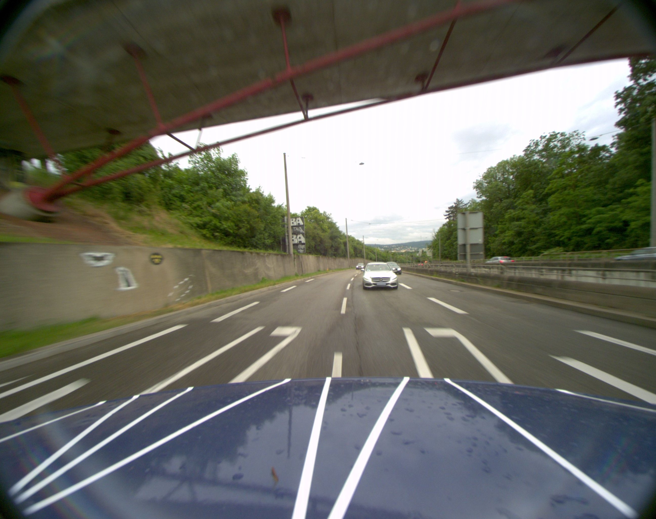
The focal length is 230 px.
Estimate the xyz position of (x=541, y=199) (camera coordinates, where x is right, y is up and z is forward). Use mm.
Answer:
(35058, 10352, 37954)

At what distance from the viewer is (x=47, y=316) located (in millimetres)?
5000

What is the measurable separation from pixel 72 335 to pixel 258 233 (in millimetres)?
14594

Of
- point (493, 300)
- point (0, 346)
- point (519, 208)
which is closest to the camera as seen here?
point (0, 346)

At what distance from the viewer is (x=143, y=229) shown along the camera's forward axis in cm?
1100

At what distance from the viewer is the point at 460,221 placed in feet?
47.6

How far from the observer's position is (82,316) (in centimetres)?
561

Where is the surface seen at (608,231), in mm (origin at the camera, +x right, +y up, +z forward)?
(30206, 3318, 24960)

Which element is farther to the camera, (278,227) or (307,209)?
(307,209)

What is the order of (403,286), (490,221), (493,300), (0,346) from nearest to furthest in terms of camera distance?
1. (0,346)
2. (493,300)
3. (403,286)
4. (490,221)

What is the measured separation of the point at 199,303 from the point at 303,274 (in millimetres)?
15061

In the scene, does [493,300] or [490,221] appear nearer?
[493,300]

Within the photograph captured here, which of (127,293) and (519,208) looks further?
(519,208)

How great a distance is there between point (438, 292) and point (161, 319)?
38.0 feet

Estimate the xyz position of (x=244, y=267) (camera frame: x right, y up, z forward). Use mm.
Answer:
(-4872, -326, 13233)

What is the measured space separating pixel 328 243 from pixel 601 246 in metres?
32.3

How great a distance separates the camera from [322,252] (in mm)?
38181

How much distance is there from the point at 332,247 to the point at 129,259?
41336 millimetres

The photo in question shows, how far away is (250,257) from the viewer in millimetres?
14146

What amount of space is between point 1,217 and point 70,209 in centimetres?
302

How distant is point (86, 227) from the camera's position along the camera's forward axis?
854 centimetres

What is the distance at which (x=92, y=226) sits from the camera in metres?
8.83

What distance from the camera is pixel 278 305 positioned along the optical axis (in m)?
8.75
